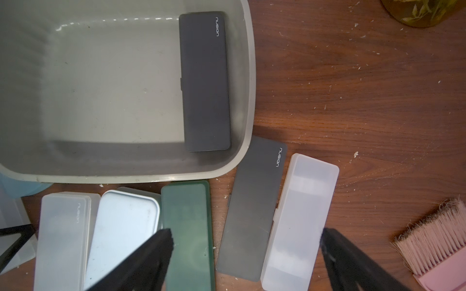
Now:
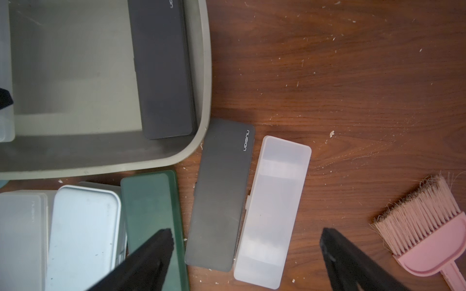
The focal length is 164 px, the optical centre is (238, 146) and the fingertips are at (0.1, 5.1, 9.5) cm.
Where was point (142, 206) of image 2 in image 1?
[179, 213]
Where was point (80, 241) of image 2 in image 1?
[120, 243]
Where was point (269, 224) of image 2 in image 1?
[296, 237]
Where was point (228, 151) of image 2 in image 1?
[261, 166]
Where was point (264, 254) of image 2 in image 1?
[291, 266]
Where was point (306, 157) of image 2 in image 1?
[334, 175]
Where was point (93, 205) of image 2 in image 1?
[135, 210]
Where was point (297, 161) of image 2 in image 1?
[324, 179]
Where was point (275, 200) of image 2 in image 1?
[303, 214]
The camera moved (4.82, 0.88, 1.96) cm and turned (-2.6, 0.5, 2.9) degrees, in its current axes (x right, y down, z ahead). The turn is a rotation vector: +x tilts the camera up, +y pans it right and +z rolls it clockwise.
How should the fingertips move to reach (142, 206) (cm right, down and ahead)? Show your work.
In image 1: (179, 213)
Lens distortion: small
With the camera's turn undone = (179, 213) rotated by (2.6, -0.5, -2.9) degrees = (182, 208)
Parallax in x = 182 - 142 = 40 px
Pixels from centre = 182 - 238 = -56 px
Depth = (focal length * move right - pixels from centre * move ahead) / parallax = (164 * 4.82 - (-56) * 1.96) / 40 = (790.48 - (-109.76)) / 40 = 900.24 / 40 = 22.5 cm
Right of the camera: about -13.2 cm
Down from the camera: about 7.7 cm
From the fingertips = (right, down, depth) - fingertips = (-13.2, 7.7, 22.5) - (0.1, 5.1, 9.5) = (-13.3, 2.6, 13.0) cm
Between the fingers? no
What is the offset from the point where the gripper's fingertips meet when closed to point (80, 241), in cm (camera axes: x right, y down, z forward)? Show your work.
In image 1: (120, 243)
Lens distortion: small
With the camera's turn undone = (120, 243) rotated by (2.6, -0.5, -2.9) degrees = (126, 239)
Parallax in x = 126 - 80 = 46 px
Pixels from centre = 126 - 238 = -112 px
Depth = (focal length * move right - pixels from centre * move ahead) / parallax = (164 * 4.82 - (-112) * 1.96) / 46 = (790.48 - (-219.52)) / 46 = 1010 / 46 = 22.0 cm
Right of the camera: about -21.5 cm
Down from the camera: about 12.0 cm
From the fingertips = (right, down, depth) - fingertips = (-21.5, 12.0, 22.0) - (0.1, 5.1, 9.5) = (-21.6, 6.9, 12.5) cm
Between the fingers? no
